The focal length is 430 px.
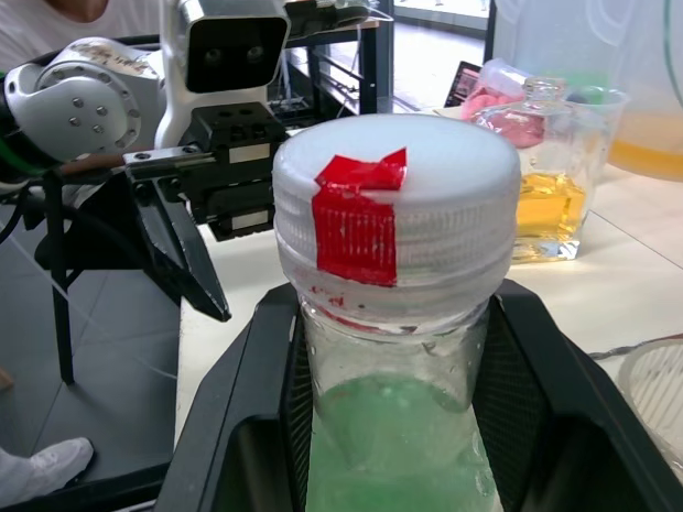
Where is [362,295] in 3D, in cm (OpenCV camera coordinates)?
(0.3, 0.6, 6.2)

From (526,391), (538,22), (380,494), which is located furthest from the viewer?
(538,22)

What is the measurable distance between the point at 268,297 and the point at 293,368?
0.056ft

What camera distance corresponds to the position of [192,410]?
6.1 cm

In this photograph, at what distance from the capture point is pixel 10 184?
0.277 metres

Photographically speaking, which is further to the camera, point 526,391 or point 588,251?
point 588,251

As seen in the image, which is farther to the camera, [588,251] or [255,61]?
[588,251]

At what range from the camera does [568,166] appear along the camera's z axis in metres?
0.320

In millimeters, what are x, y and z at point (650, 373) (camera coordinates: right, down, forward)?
(119, 45, 165)

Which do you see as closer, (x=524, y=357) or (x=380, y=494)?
(x=524, y=357)

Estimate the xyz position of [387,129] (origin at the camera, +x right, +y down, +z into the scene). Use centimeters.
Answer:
(0.8, -2.2, 7.3)

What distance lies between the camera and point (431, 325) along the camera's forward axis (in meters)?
0.066

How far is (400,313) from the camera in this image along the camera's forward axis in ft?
0.207

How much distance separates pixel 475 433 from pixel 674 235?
411mm

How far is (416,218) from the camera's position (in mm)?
56

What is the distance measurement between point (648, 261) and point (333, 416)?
1.245ft

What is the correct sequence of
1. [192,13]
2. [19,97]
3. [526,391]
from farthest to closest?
[19,97] > [192,13] > [526,391]

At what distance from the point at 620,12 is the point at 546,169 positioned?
0.290 meters

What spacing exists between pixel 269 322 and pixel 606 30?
23.13 inches

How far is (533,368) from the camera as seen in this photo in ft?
0.204

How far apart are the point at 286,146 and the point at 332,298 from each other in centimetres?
2.5

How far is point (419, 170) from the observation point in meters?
0.061

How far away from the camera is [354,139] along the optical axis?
7.0 cm
